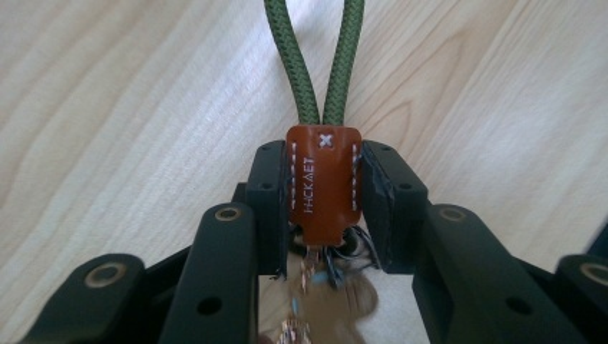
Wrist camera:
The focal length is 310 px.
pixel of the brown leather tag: (323,178)
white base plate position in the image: No white base plate visible.
